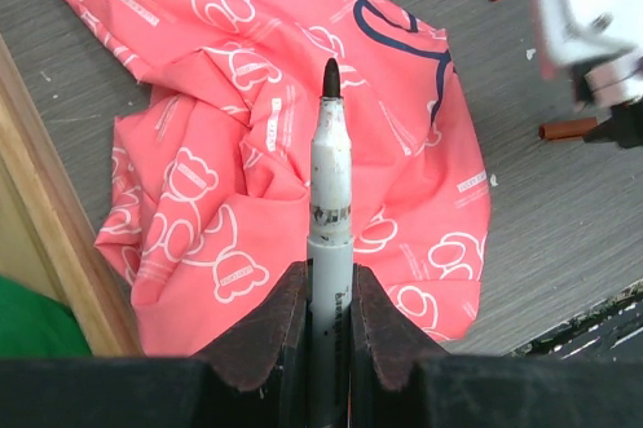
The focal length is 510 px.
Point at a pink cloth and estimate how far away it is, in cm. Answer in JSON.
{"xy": [243, 97], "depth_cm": 31.1}
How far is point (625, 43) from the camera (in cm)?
18.3
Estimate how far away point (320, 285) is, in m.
0.107
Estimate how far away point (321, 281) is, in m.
0.106
